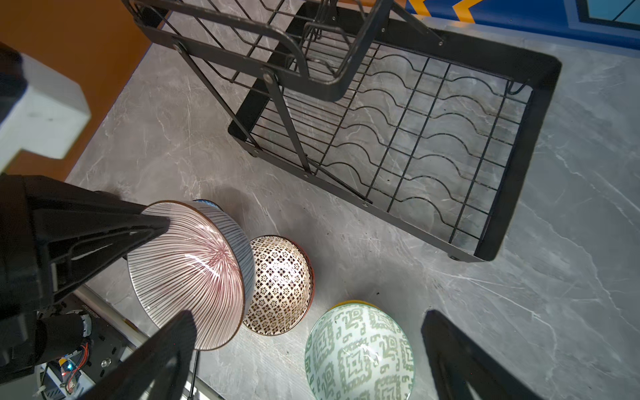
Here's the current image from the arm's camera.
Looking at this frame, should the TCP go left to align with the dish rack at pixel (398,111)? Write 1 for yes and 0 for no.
0

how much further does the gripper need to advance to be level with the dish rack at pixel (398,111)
Something like 34.7 cm.

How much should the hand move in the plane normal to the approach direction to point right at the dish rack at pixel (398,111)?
Move the gripper 15.6 cm to the right and 3.1 cm up.

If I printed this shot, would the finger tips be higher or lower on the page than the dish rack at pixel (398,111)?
The finger tips are lower in the shot.

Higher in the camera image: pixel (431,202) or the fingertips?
In the camera image, pixel (431,202) appears higher than the fingertips.

